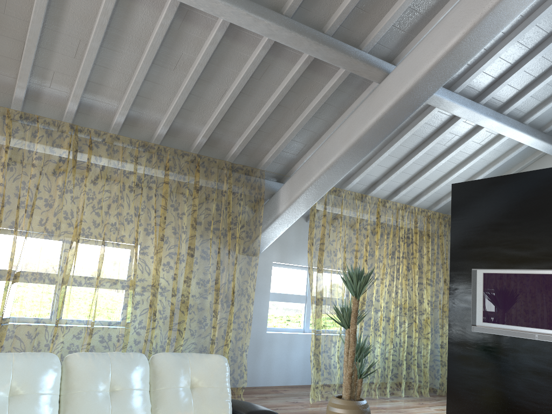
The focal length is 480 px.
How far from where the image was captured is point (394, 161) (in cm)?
600

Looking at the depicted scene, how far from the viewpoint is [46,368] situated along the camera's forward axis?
244 cm

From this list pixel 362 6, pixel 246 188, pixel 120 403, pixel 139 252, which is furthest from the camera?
pixel 246 188

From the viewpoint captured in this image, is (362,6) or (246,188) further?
(246,188)

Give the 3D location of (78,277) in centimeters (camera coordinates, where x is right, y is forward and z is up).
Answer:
(-394, 954, -140)

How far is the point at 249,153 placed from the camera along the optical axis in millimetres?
5392

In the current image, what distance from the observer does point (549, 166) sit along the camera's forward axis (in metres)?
6.27

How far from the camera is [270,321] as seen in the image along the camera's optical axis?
6.51 metres

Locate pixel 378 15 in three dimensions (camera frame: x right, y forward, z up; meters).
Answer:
(0.88, 4.10, 1.65)

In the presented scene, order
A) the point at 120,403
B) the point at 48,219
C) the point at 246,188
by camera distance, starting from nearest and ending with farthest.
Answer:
the point at 120,403 < the point at 48,219 < the point at 246,188

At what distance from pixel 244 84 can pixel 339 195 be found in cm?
817

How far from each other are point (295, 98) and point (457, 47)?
1.60m

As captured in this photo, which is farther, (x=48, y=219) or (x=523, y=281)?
(x=48, y=219)

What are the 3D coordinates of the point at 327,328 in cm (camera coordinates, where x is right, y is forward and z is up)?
(126, 1169, -297)

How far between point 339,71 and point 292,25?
86 cm

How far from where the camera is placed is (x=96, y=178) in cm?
1015

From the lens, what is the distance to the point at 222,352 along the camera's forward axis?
32.0ft

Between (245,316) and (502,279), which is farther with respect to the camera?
(245,316)

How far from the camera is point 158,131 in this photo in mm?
4777

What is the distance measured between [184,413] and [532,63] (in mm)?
4680

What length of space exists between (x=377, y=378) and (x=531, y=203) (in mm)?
8570

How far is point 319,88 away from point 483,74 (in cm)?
174

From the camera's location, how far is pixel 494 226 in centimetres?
495
